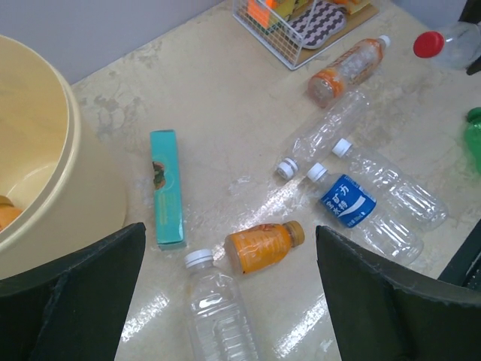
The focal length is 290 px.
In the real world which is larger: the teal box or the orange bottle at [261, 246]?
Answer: The teal box.
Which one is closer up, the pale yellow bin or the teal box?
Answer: The pale yellow bin.
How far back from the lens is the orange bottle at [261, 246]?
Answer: 419 mm.
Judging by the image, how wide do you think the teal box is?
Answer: 37 mm.
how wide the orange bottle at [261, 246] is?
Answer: 61 mm.
